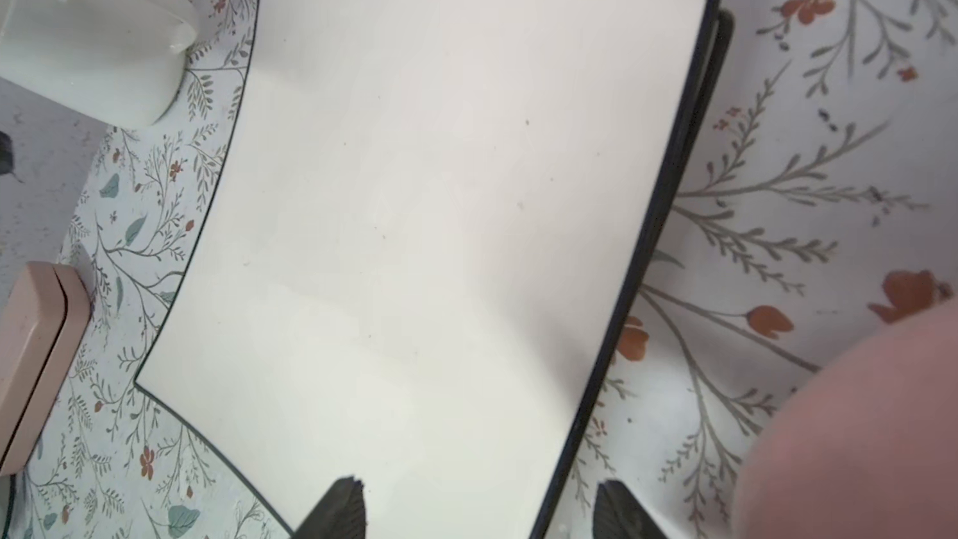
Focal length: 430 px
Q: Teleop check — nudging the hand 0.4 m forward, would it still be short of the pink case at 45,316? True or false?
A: False
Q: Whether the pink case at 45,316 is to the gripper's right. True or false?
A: False
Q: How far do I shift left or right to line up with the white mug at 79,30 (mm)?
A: left by 239
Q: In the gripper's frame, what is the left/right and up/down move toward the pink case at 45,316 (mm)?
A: left by 316; down by 90
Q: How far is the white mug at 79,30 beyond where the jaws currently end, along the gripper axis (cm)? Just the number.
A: 23.2
